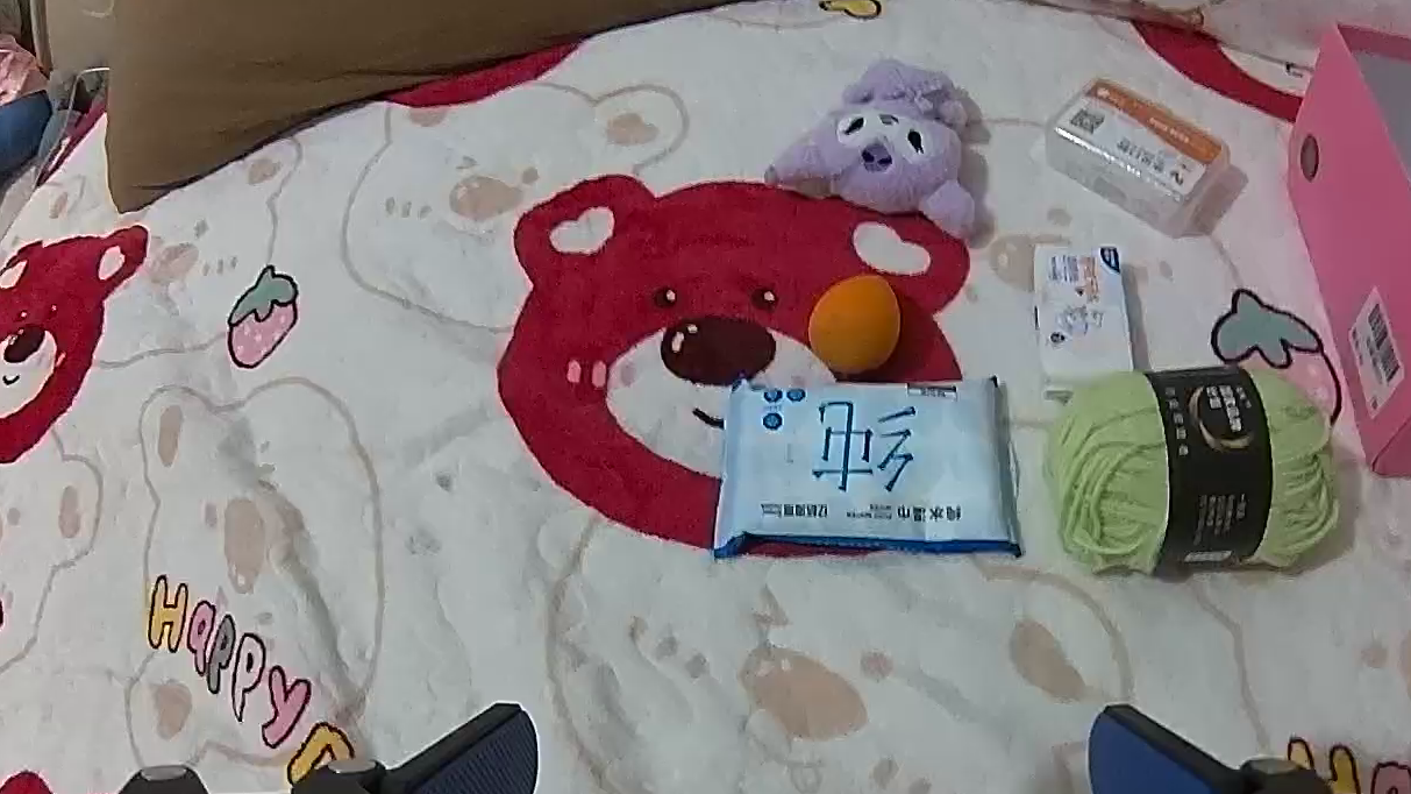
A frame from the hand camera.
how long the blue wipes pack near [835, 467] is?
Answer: 12.1 cm
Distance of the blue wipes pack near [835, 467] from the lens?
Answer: 35.5 cm
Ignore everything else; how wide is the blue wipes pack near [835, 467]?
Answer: 7.0 cm
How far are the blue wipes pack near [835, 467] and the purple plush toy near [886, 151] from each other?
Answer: 17.2 cm
